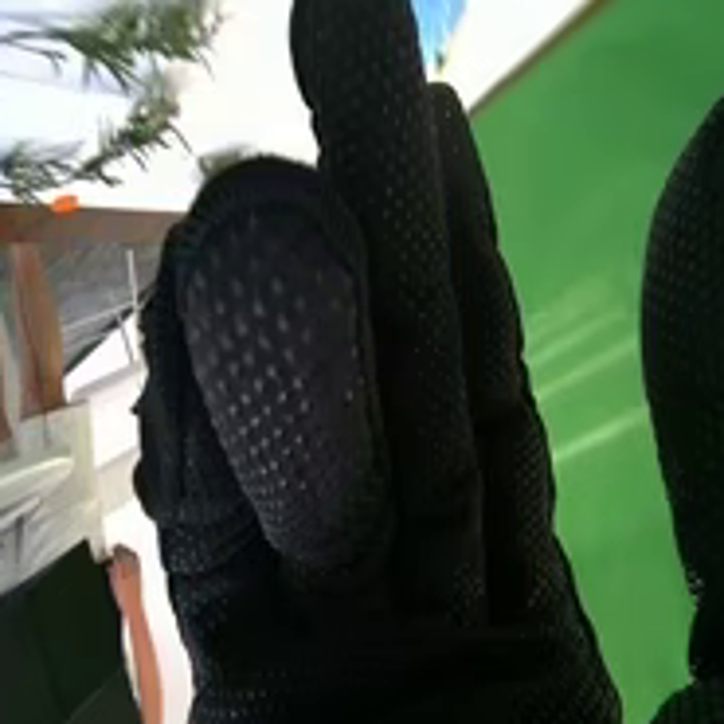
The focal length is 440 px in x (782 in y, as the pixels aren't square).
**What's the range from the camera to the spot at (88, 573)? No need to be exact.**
85 centimetres

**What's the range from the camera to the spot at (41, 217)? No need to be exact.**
24 centimetres

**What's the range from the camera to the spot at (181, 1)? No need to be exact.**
18 centimetres

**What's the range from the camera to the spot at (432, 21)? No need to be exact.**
22 centimetres

